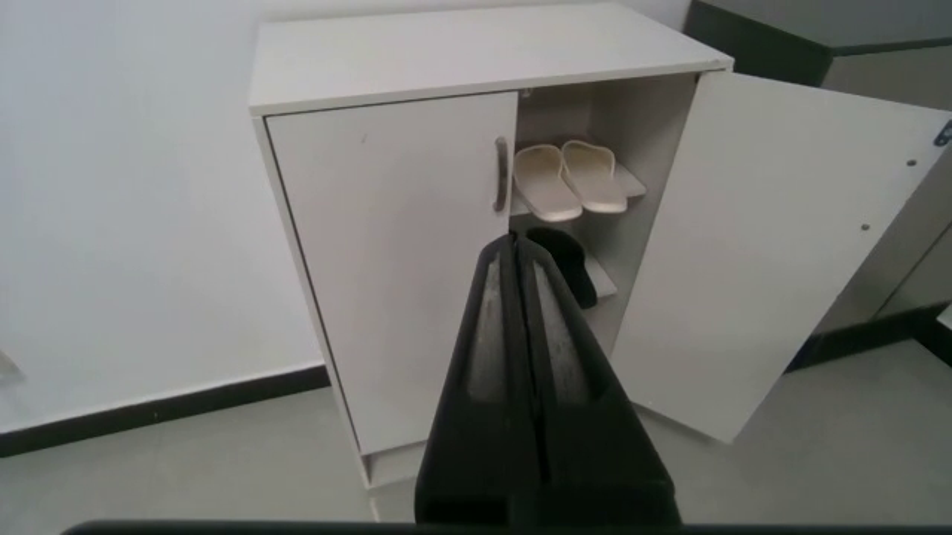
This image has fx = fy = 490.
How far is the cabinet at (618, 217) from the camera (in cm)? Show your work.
Actual span ≈ 72.9 cm
Edges: (296, 258), (917, 180)
Span in pixels = sqrt((917 - 296)^2 + (258 - 180)^2) = 626 px
Depth = focal length * actual span / span in pixels = 490 * 72.9 / 626 = 57.1 cm
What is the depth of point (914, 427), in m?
1.236
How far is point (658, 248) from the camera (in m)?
0.762
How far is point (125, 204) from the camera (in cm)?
78.4
